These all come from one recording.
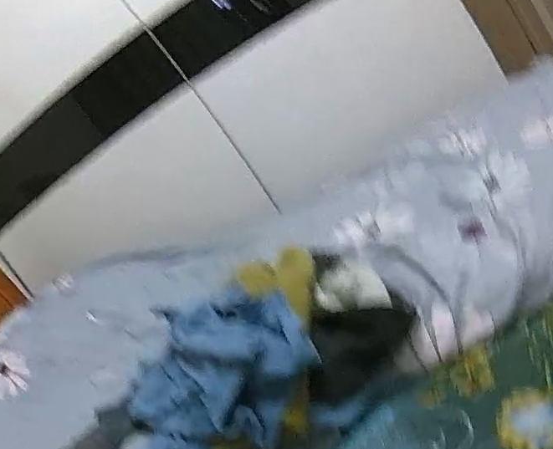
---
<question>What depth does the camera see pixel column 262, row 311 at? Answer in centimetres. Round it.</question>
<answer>64</answer>
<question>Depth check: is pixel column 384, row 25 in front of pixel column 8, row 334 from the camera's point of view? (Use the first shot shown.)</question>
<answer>No</answer>
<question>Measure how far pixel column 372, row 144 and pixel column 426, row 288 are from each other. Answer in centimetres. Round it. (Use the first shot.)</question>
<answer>126</answer>
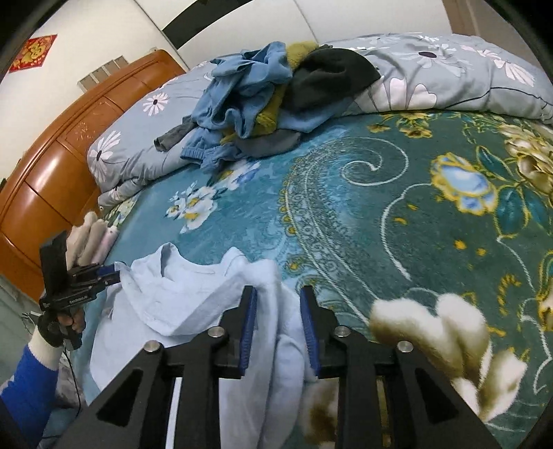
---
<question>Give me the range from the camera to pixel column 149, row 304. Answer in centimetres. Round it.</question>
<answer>21</answer>
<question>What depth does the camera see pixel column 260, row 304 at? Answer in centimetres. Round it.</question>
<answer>14</answer>
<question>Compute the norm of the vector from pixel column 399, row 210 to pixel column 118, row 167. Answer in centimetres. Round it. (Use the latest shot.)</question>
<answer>84</answer>
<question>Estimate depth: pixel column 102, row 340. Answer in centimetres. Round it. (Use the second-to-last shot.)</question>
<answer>124</answer>
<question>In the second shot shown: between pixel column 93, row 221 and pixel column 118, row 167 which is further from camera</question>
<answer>pixel column 118, row 167</answer>
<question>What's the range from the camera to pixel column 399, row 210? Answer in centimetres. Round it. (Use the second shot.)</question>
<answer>16</answer>
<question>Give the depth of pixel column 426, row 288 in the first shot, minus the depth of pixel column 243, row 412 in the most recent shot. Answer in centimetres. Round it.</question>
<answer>55</answer>
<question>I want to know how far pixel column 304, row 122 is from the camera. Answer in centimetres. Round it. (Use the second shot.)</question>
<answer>27</answer>
